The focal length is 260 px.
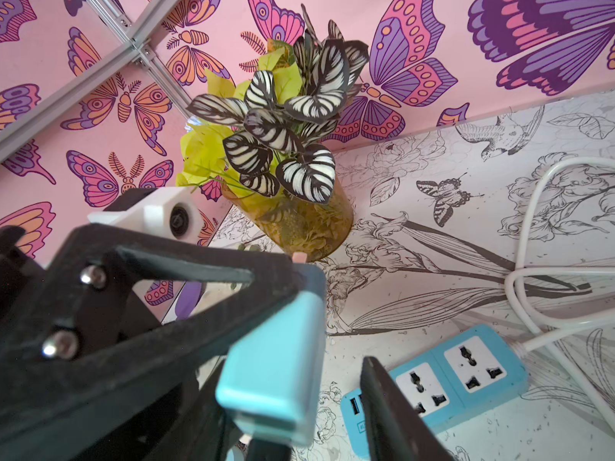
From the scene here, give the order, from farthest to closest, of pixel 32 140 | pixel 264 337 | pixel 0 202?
pixel 32 140 > pixel 0 202 > pixel 264 337

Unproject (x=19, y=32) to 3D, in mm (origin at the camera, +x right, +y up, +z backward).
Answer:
(-533, 341, -449)

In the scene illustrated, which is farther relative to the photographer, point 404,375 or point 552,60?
point 552,60

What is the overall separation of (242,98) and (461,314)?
12.72 inches

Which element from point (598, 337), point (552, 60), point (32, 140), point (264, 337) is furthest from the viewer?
point (32, 140)

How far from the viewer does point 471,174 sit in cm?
38.1

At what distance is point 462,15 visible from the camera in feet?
1.240

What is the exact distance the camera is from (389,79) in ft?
1.555

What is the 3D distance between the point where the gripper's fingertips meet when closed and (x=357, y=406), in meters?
0.199

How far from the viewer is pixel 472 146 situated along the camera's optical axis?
1.347ft

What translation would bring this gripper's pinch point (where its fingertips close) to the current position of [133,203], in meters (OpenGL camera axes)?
(-0.098, 0.064, -0.051)

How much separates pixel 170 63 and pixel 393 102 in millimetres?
540

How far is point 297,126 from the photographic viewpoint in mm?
246

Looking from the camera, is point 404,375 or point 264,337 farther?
point 404,375

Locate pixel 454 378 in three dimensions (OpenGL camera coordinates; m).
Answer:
(0.126, -0.119, -0.231)

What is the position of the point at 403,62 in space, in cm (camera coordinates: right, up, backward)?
(16.2, 26.9, -44.6)

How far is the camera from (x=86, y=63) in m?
0.525

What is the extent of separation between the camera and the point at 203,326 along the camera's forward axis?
69mm

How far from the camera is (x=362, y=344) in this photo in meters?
0.317

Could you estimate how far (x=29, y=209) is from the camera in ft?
1.502

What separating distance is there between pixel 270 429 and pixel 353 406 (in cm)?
22.5

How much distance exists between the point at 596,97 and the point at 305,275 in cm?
50.0

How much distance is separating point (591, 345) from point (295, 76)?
332mm

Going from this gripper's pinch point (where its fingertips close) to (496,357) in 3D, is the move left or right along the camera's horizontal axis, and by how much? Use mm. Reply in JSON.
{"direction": "right", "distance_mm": 161}

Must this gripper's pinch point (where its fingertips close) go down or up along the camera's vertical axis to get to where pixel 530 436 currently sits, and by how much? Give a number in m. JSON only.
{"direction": "down", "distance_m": 0.102}

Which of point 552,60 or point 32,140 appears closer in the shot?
point 552,60

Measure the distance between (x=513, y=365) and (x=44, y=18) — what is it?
876mm
